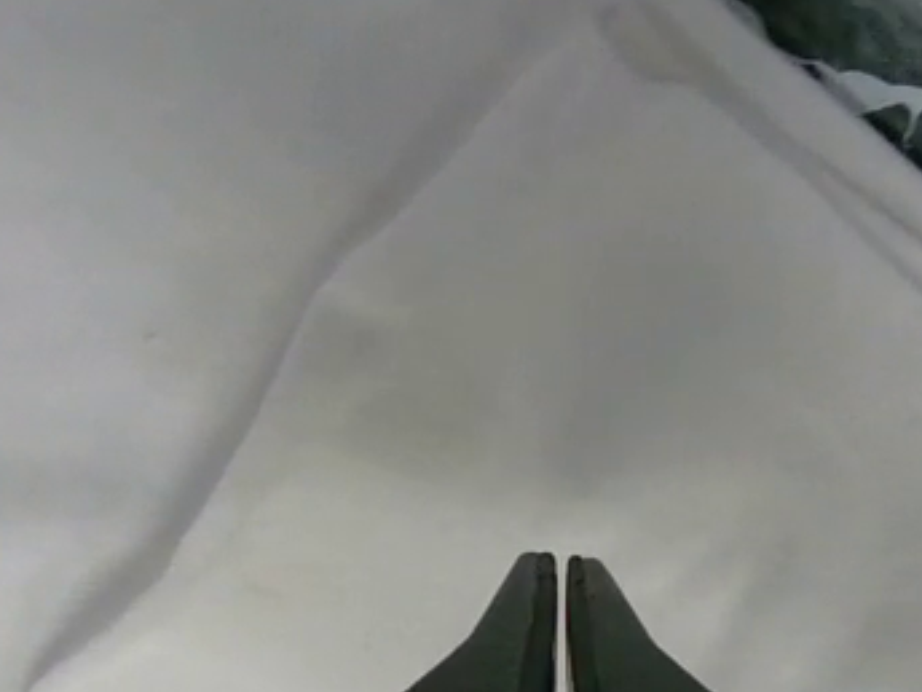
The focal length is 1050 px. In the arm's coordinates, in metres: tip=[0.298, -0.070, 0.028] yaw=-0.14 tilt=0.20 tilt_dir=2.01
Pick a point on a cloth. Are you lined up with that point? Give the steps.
Cloth: at (253, 226)
Where the gripper would land: (573, 489)
Offset right in the image ~ -0.042 m
Offset up in the image ~ 0.045 m
Image right, in the arm's axes = (cos(yaw), sin(yaw)) = (cos(-0.14), sin(-0.14)) = (0.990, -0.140)
Image up, in the arm's axes = (-sin(yaw), cos(yaw)) = (0.140, 0.990)
Move = offset right * image right + offset up * image up = -0.042 * (0.990, -0.140) + 0.045 * (0.140, 0.990) = (-0.035, 0.050) m
Target = tip + move = (0.298, -0.070) + (-0.035, 0.050) = (0.263, -0.020) m
Length of the move = sqrt((-0.035)**2 + 0.050**2) = 0.061 m
Lined up (within 0.02 m)? 0.061 >= 0.02, so no
